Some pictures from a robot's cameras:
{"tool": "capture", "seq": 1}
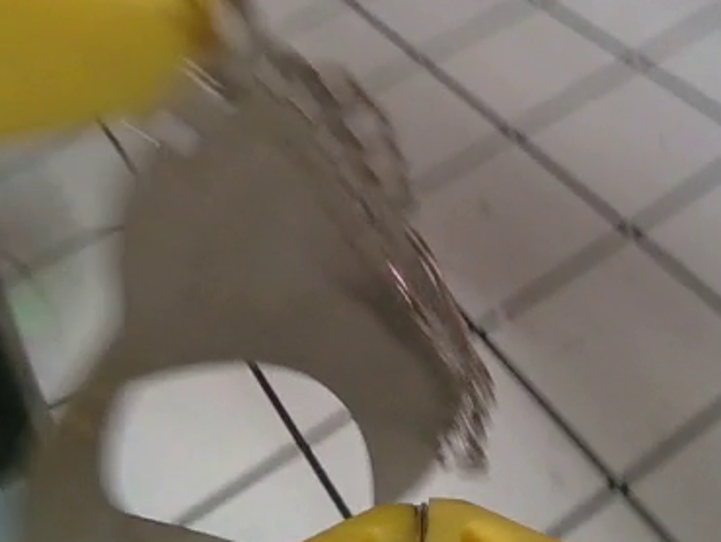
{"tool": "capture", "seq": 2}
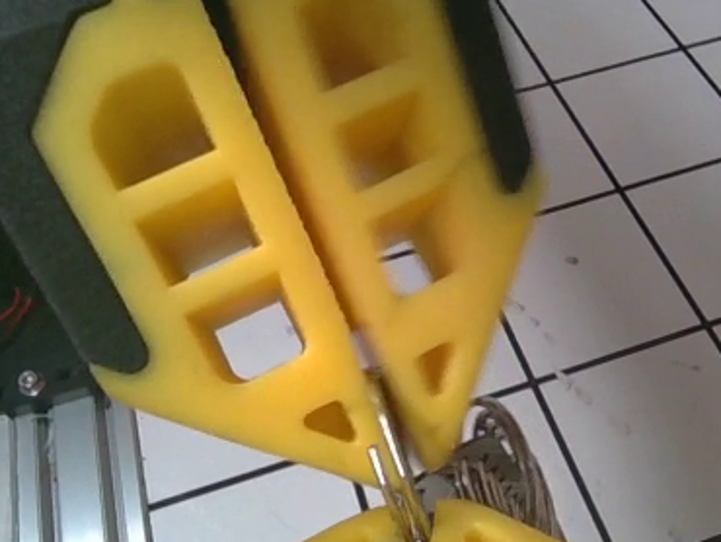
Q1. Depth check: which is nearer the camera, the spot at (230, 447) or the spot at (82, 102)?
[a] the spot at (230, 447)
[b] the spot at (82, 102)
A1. b

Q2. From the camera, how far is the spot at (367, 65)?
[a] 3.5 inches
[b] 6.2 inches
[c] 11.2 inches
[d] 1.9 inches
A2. a

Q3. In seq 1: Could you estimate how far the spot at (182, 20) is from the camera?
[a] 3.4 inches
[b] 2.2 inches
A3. a

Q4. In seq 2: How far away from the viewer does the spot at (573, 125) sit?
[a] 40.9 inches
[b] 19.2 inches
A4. b

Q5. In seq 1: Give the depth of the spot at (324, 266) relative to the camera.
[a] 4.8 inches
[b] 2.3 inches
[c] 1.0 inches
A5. a

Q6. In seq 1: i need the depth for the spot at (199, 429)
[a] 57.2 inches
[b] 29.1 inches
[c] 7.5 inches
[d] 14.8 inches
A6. d

